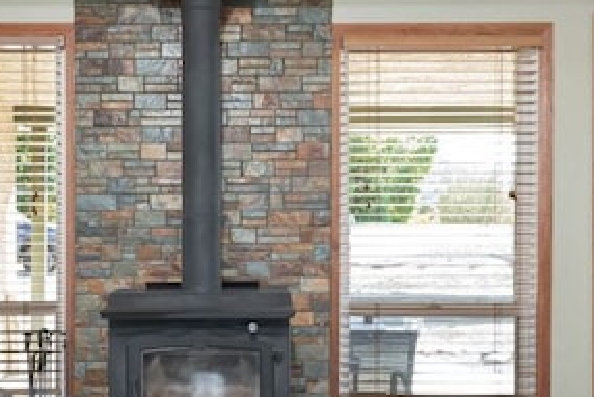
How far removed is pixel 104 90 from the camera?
3169 mm

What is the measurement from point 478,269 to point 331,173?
0.82 metres

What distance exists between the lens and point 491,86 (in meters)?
3.48

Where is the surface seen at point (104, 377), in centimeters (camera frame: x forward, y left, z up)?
(312, 87, -81)

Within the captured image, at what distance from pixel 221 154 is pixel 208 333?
75cm

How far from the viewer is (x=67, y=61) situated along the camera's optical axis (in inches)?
124

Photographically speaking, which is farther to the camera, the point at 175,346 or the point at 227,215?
the point at 227,215

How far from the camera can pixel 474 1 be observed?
136 inches

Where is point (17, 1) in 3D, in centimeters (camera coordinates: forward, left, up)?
(313, 125, 89)

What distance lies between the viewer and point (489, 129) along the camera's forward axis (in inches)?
137

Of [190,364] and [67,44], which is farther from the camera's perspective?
[67,44]

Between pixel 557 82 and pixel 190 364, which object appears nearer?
pixel 190 364

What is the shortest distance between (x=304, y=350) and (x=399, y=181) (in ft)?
2.90

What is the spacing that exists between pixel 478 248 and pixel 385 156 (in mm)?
600

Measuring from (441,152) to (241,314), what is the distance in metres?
1.37

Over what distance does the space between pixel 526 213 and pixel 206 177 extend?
61.8 inches

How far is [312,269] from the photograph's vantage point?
3.29 m

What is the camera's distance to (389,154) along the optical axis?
11.2 feet

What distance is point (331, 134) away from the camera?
3.32 meters

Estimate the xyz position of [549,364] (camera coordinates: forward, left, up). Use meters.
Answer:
(3.46, -1.13, -0.76)

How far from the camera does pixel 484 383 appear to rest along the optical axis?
3.44m
